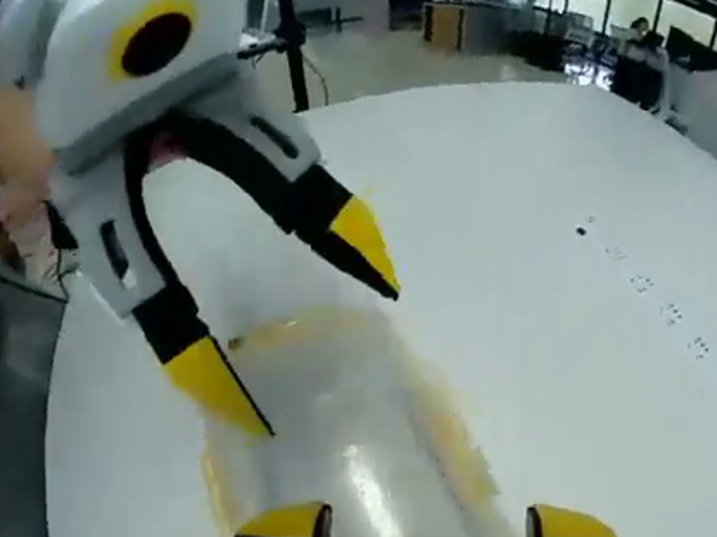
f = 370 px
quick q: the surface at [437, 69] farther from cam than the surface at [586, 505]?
yes

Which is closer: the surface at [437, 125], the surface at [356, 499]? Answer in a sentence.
The nearer to the camera, of the surface at [437, 125] and the surface at [356, 499], is the surface at [356, 499].

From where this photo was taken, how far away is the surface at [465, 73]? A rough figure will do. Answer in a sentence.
Looking through the camera, the surface at [465, 73] is about 317 centimetres away.

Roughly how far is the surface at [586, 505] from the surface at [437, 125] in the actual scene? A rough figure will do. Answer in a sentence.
The segment joining the surface at [586, 505] and the surface at [437, 125] has a length of 53 centimetres.

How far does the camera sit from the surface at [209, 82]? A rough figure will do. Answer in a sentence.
The range from the camera to the surface at [209, 82] is 13 centimetres.

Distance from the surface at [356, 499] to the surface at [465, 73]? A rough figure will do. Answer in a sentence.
The direct distance between the surface at [465, 73] and the surface at [356, 499] works out to 380 centimetres.

